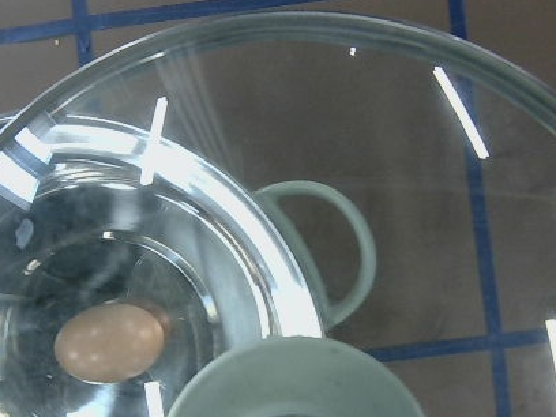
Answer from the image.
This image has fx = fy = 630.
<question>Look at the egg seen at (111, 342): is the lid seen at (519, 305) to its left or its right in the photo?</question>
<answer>right</answer>
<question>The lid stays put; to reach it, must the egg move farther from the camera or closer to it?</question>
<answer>farther</answer>
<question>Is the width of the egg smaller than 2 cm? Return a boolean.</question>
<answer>false</answer>
